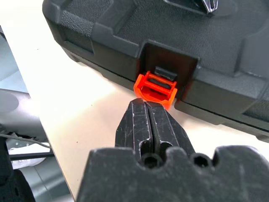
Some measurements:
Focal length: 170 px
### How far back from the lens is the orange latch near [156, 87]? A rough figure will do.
The orange latch near [156, 87] sits about 4 in away.

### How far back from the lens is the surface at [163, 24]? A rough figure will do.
The surface at [163, 24] sits about 4 in away.

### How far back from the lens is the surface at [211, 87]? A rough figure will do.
The surface at [211, 87] sits about 4 in away.

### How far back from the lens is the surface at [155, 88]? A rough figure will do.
The surface at [155, 88] sits about 4 in away.

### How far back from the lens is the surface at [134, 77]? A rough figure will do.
The surface at [134, 77] sits about 5 in away.

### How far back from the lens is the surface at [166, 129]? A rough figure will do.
The surface at [166, 129] sits about 3 in away.

